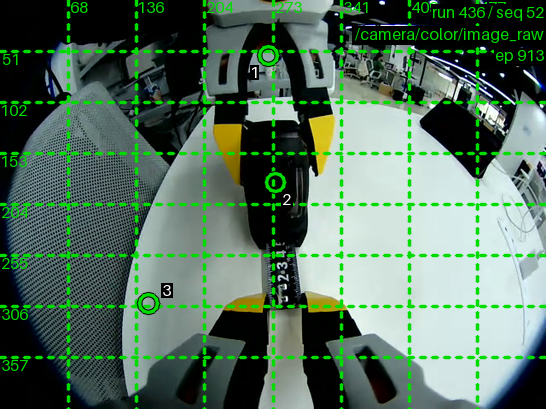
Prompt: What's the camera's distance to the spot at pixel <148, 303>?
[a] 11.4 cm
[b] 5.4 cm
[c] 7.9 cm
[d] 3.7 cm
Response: [a] 11.4 cm

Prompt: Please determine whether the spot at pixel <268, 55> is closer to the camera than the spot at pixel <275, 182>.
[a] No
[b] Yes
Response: [a] No

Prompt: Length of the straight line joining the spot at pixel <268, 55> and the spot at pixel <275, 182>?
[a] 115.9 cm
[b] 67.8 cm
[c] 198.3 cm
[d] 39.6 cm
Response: [a] 115.9 cm

